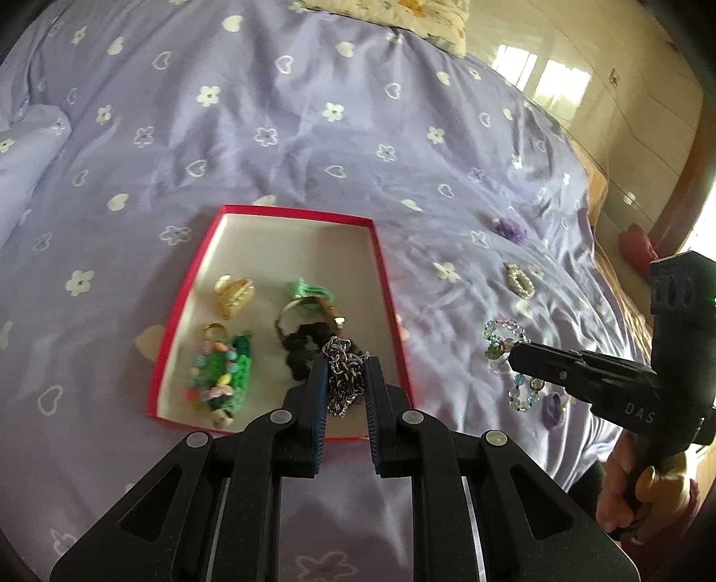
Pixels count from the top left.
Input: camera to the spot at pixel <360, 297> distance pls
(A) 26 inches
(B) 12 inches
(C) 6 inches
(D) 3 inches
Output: (B) 12 inches
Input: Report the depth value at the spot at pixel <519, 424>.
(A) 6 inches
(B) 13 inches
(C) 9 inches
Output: (C) 9 inches
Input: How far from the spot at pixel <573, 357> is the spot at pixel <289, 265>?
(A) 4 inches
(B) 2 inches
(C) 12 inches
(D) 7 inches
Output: (C) 12 inches
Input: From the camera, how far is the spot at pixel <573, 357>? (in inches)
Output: 5 inches.
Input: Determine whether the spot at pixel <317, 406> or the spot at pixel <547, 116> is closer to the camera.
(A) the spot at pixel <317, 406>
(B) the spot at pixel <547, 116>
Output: (A) the spot at pixel <317, 406>
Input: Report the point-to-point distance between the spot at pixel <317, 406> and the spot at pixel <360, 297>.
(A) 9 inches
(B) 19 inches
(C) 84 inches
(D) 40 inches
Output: (A) 9 inches
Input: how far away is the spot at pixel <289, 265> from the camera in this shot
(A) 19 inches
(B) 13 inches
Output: (B) 13 inches
